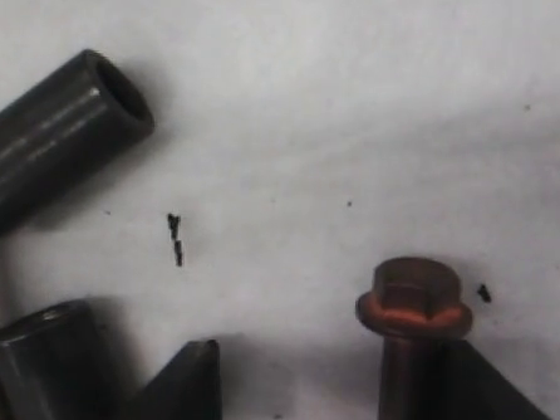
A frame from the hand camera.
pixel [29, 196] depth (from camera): 11.1 cm
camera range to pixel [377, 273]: 11.3 cm
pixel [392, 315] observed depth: 10.6 cm
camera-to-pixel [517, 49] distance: 10.9 cm
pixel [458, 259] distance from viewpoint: 11.6 cm
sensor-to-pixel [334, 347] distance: 12.1 cm
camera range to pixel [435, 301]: 10.6 cm
